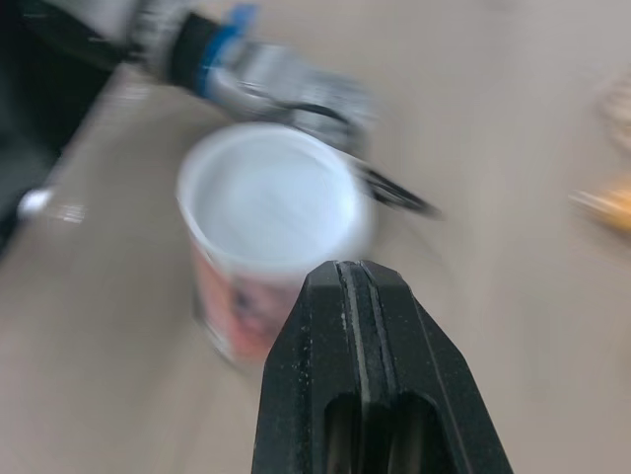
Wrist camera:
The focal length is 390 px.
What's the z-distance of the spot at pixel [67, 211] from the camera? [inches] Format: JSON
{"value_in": 10.6}
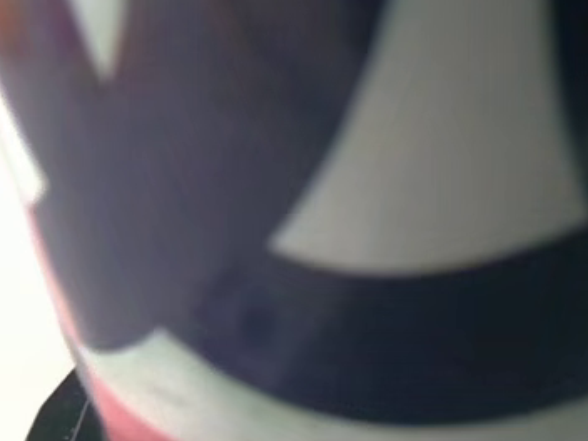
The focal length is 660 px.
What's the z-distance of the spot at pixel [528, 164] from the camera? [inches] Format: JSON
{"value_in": 2.3}
